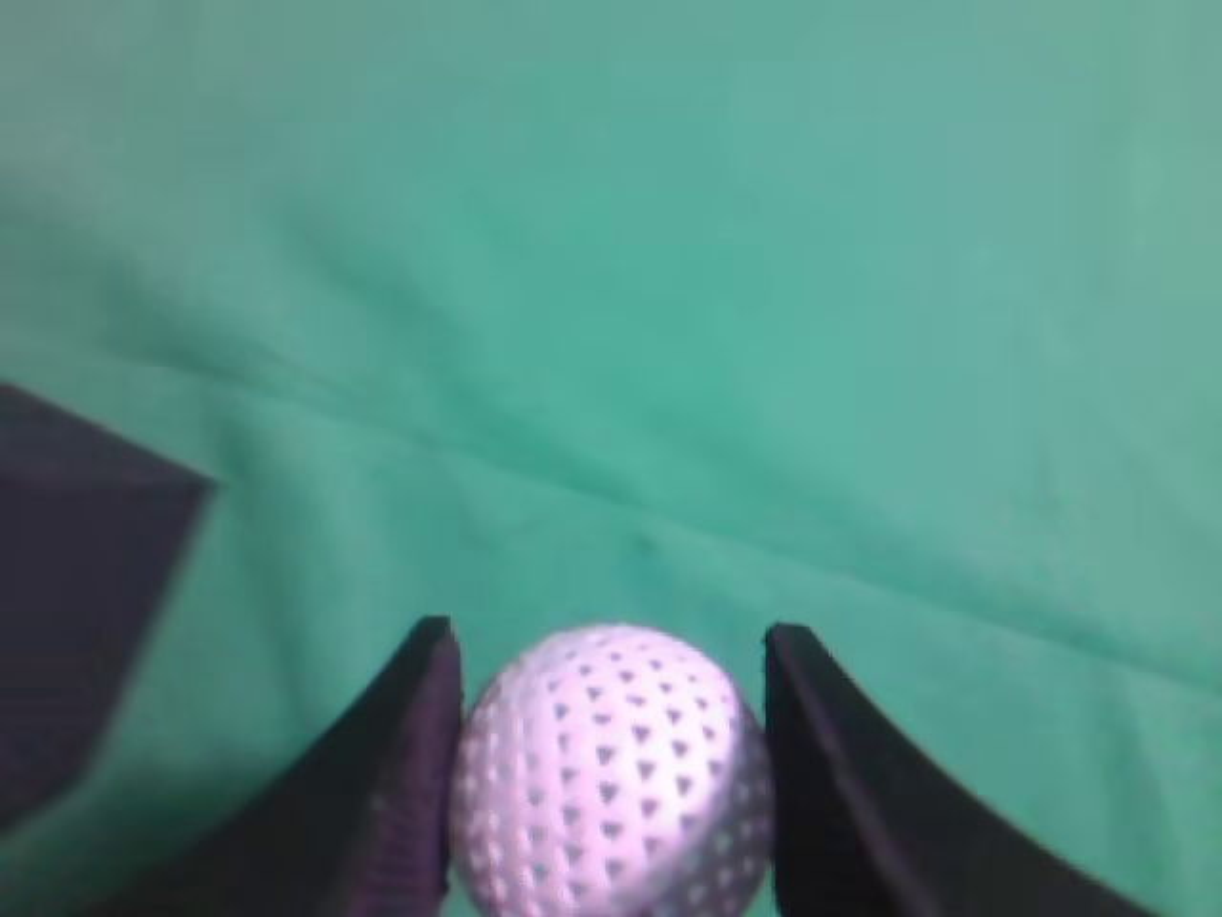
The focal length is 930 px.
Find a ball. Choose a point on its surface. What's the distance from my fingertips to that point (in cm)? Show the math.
Where the fingertips would meet: pixel (606, 620), depth ≈ 12.1 cm
Ball: pixel (611, 774), depth ≈ 9.8 cm
Ahead = object depth - fingertip depth = 9.8 - 12.1 = -2.3 cm
Right of the fingertips ≈ 0.1 cm
Down from the fingertips ≈ 1.1 cm
Distance = √(ahead² + right² + down²) = √((-2.3)² + 0.1² + 1.1²) = 2.6 cm
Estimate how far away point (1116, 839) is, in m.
0.24
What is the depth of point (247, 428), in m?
0.24
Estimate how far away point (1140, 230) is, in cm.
25.9
